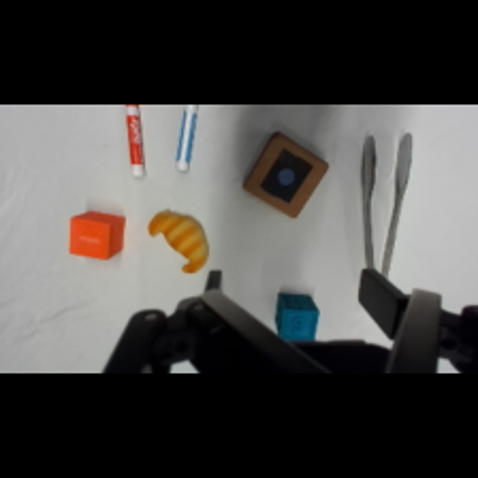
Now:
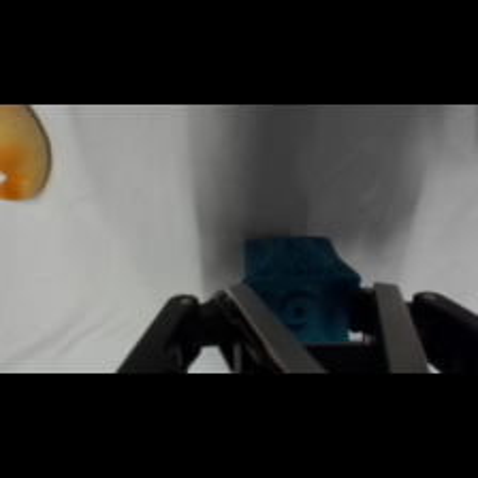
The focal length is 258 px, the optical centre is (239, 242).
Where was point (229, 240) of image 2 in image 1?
[268, 296]
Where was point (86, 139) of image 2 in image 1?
[223, 254]
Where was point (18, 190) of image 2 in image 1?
[193, 268]
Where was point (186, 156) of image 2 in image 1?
[258, 264]
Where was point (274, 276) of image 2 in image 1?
[290, 313]
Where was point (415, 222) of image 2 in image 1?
[340, 297]
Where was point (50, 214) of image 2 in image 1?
[198, 278]
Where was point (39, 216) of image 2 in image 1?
[193, 278]
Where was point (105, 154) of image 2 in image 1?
[228, 260]
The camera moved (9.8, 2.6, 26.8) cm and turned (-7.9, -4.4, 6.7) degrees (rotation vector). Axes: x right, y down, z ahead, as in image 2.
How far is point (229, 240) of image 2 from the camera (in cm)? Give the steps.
In image 1: (268, 296)
Lens distortion: small
With the camera's turn undone = (268, 296) rotated by (7.9, 4.4, -6.7) degrees = (292, 255)
Parallax in x = 292 - 229 = 63 px
Pixels from centre = 292 - 239 = 53 px
Depth = (focal length * move right - pixels from centre * move ahead) / parallax = (258 * 9.8 - 53 * 26.8) / 63 = (2528.4 - 1420.4) / 63 = 1108 / 63 = 17.6 cm
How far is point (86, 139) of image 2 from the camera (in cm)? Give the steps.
In image 1: (223, 254)
Lens distortion: small
With the camera's turn undone = (223, 254) rotated by (7.9, 4.4, -6.7) degrees = (242, 219)
Parallax in x = 242 - 86 = 156 px
Pixels from centre = 242 - 239 = 3 px
Depth = (focal length * move right - pixels from centre * move ahead) / parallax = (258 * 9.8 - 3 * 26.8) / 156 = (2528.4 - 80.4) / 156 = 2448 / 156 = 15.7 cm
